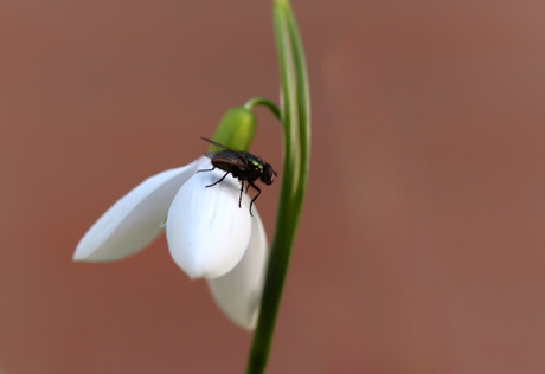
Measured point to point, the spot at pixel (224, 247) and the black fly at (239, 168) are one centimetre apart.
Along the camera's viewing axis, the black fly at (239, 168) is eight centimetres out.
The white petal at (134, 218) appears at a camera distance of eight centimetres.
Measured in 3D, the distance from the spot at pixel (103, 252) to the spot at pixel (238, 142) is two centimetres.
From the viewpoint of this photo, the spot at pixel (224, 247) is seven centimetres away.
